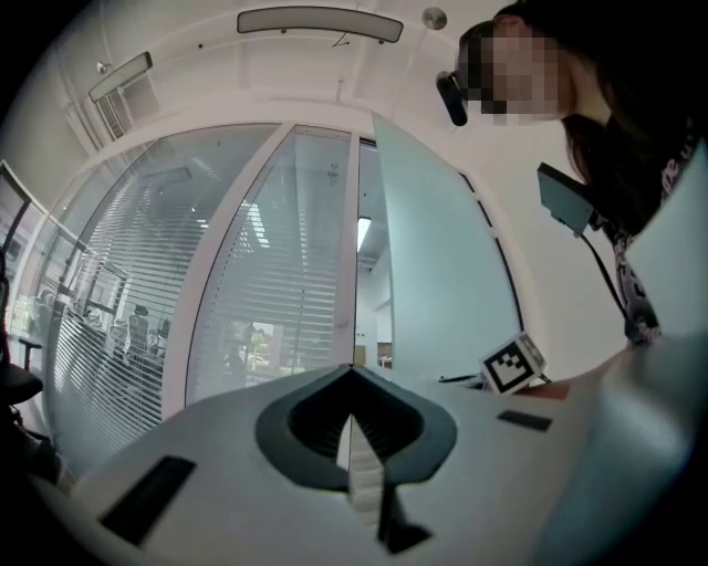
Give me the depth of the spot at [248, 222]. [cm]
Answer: 50.2 cm from the camera.
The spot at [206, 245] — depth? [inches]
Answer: About 16.6 in from the camera.
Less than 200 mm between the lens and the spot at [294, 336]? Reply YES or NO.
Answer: NO.
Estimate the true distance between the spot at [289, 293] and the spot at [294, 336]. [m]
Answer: My estimate is 0.122 m.
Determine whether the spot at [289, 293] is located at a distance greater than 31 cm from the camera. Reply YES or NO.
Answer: YES.
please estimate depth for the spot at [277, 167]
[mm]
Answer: Approximately 635 mm.
